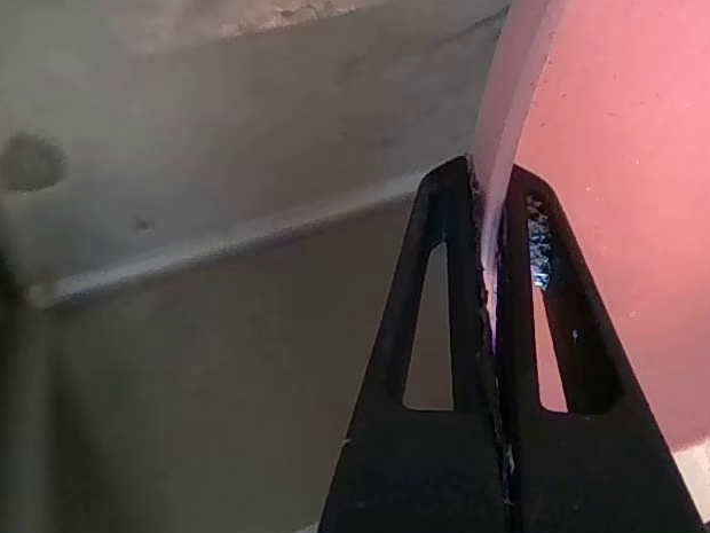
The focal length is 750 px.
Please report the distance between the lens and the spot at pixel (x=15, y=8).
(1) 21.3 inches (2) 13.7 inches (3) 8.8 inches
(2) 13.7 inches
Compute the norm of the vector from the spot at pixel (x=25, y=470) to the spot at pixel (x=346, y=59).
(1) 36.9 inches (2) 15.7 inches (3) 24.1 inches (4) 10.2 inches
(4) 10.2 inches
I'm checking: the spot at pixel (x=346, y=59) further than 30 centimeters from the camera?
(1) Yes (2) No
(1) Yes
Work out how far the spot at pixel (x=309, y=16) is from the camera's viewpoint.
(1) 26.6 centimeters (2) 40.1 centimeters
(2) 40.1 centimeters
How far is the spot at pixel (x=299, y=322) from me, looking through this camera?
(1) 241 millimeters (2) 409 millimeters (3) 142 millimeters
(2) 409 millimeters
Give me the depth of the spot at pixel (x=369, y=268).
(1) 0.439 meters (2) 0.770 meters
(1) 0.439 meters
